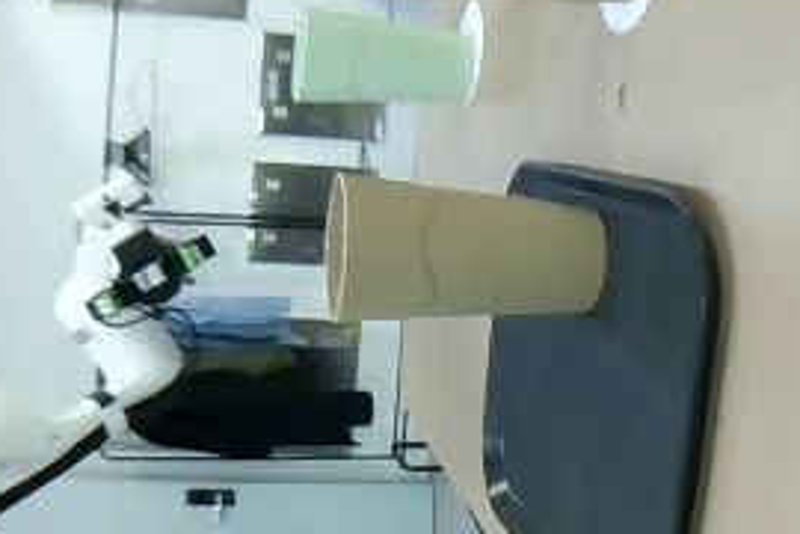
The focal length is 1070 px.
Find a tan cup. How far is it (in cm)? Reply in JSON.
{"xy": [407, 247], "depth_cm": 58.6}
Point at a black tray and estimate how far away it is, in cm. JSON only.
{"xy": [594, 396], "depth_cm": 63.7}
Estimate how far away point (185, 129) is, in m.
4.087
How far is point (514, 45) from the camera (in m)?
0.832
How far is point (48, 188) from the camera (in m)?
3.965
